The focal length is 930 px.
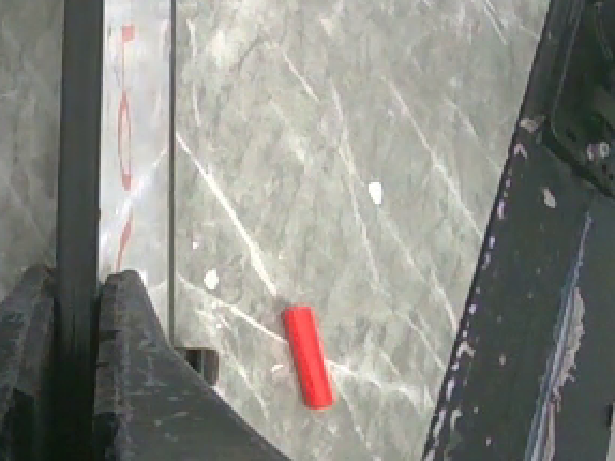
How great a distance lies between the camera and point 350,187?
429 millimetres

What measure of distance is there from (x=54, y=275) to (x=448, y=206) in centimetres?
36.8

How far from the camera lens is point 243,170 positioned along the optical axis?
38.9 cm

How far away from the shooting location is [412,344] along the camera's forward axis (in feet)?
1.440

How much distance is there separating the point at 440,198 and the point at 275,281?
0.117 metres

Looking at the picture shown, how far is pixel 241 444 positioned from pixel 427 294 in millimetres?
375

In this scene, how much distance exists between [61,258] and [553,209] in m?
0.439

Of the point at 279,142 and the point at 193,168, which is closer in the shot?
the point at 193,168

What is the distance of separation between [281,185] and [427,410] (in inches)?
4.85

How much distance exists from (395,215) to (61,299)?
33.6 cm

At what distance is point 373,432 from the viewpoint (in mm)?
414

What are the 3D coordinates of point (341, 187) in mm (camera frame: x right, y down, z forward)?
(14, -20, 426)

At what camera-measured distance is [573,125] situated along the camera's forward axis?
1.778 ft

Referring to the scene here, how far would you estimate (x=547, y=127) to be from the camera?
531mm

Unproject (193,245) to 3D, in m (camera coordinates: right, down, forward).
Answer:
(-0.046, 0.006, 0.366)

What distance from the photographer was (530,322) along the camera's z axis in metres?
0.496

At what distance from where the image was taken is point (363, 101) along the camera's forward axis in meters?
0.445

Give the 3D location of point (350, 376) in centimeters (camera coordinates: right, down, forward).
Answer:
(1.6, 6.2, 41.0)

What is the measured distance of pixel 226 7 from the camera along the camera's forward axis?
1.304 ft
